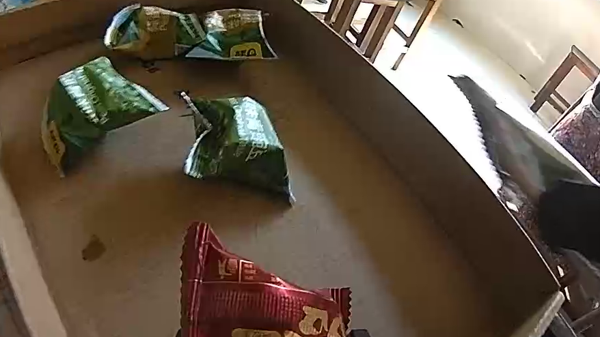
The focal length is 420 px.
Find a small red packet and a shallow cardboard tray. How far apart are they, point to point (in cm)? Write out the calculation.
Small red packet: pixel (258, 333), depth ≈ 10.2 cm
Shallow cardboard tray: pixel (391, 216), depth ≈ 22.0 cm
Offset in the image plane ≈ 7.4 cm
Depth offset = 22.0 - 10.2 = 11.8 cm
Straight-line distance = √(offset in the image plane² + depth offset²) = √(7.4² + 11.8²) = 13.9 cm
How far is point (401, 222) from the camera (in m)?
0.220
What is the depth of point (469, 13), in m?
2.387
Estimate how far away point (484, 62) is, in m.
2.258
